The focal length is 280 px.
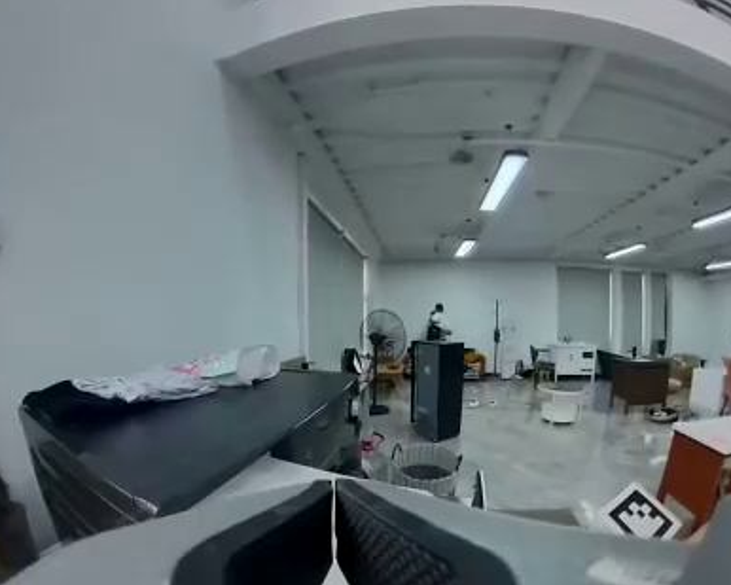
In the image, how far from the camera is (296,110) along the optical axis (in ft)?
6.66

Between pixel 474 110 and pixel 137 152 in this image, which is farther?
pixel 474 110

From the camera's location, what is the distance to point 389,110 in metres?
2.14

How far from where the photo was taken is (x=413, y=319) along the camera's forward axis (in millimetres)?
5289

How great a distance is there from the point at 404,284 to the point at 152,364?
15.527 ft

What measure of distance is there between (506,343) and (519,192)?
3.00 meters

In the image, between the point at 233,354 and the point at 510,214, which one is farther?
the point at 510,214

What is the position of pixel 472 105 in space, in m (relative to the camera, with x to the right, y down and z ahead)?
(0.829, -1.457, 2.023)

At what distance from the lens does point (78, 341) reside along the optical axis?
22.86 inches

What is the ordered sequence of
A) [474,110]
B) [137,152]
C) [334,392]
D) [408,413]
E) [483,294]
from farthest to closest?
[483,294] → [408,413] → [474,110] → [137,152] → [334,392]

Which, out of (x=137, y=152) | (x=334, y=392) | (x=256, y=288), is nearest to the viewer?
(x=334, y=392)

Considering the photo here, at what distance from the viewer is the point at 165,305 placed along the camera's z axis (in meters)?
0.94

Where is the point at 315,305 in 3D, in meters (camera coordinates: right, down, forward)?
(-0.555, 0.140, 3.130)

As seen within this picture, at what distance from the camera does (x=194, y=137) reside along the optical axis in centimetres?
111.9

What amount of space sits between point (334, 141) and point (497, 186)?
61.30 inches

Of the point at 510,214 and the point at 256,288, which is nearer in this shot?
the point at 256,288

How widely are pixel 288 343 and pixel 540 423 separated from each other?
3291 millimetres

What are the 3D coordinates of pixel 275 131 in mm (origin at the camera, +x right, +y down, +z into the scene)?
(-621, -1185, 1924)

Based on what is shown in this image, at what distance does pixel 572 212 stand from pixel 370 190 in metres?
2.99

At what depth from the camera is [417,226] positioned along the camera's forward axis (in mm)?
4705

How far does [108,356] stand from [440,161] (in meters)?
3.11

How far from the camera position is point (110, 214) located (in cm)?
72.3

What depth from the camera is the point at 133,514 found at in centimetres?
16.1
